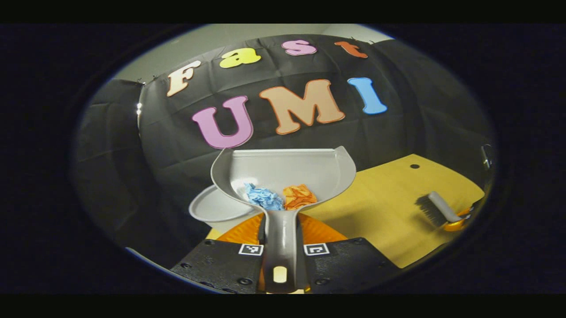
**Depth reading at point <276, 263>?**
Roughly 83 mm.

**distance from camera to point <321, 253>?**
Roughly 63 mm.

**distance camera point <275, 257>**
Roughly 88 mm.

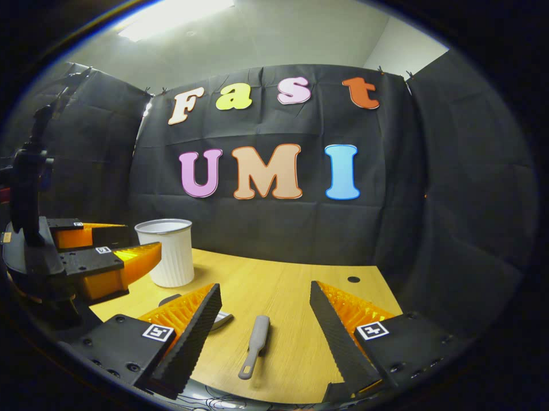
**Depth reading at the table located at <277, 285>?**
Roughly 527 mm.

**distance from camera to the bin located at <168, 251>?**
Roughly 440 mm.

**distance camera point <256, 218>**
Roughly 704 mm.

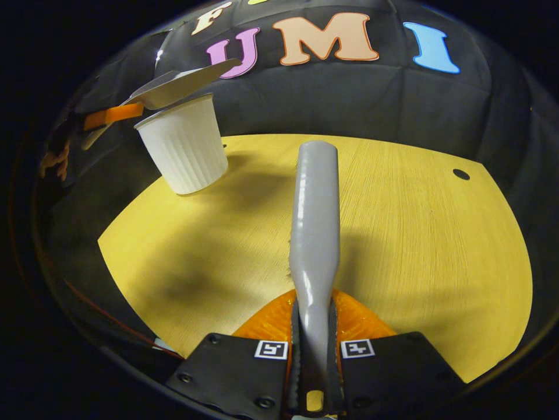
**Depth reading at point <321, 331>?**
Roughly 87 mm.

**distance from camera to the grey broom located at <314, 221>?**
Roughly 121 mm.

**distance camera point <304, 337>**
Roughly 86 mm.

